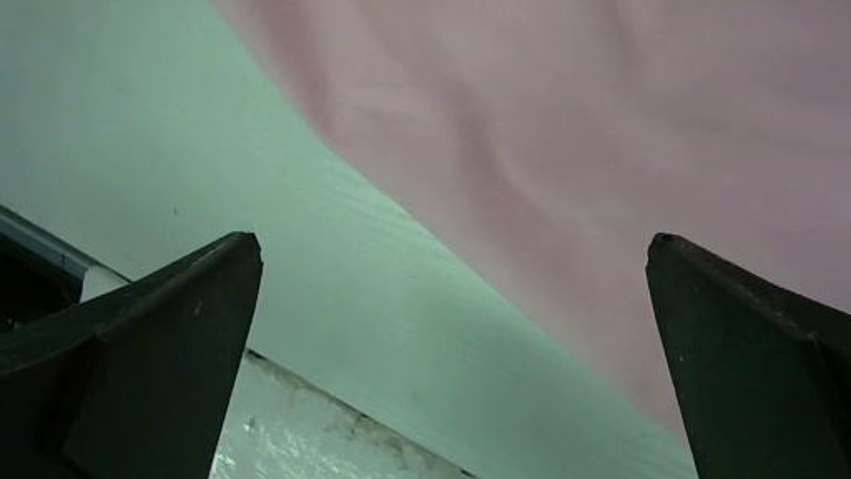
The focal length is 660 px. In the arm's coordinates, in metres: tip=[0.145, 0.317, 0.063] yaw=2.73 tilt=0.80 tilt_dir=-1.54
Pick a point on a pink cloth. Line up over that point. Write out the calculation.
Pink cloth: at (594, 4)
Going straight down, the gripper lands at: (533, 198)
Gap right in the image ~ 0.017 m
Gap up in the image ~ 0.059 m
Image right, in the arm's axes = (cos(yaw), sin(yaw)) = (cos(2.73), sin(2.73)) = (-0.916, 0.400)
Image up, in the arm's axes = (-sin(yaw), cos(yaw)) = (-0.400, -0.916)
Move = gap right * image right + gap up * image up = 0.017 * (-0.916, 0.400) + 0.059 * (-0.400, -0.916) = (-0.039, -0.047) m
Goal = tip + move = (0.145, 0.317) + (-0.039, -0.047) = (0.106, 0.270) m
Distance to move = sqrt((-0.039)**2 + (-0.047)**2) = 0.061 m
Lined up before moving (within 0.02 m)? 0.061 >= 0.02, so no
